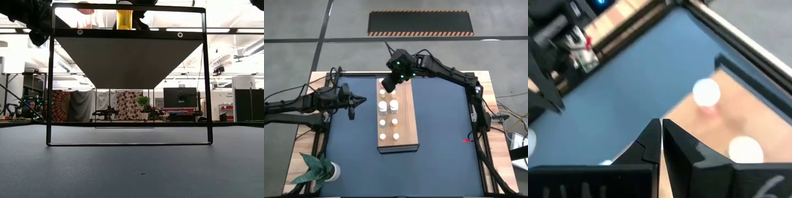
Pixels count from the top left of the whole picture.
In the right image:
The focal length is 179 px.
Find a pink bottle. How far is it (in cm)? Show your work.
Position in the image: (706, 92)
Endpoints: (693, 97), (720, 97)
Size in the image = 720 - 693 = 27 px
Real size: about 2.7 cm
Depth = focal length * real size / size in the image = 179 * 2.7 / 27 = 17.9 cm
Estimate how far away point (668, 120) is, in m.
0.10
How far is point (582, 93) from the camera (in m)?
0.52
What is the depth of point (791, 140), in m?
0.20
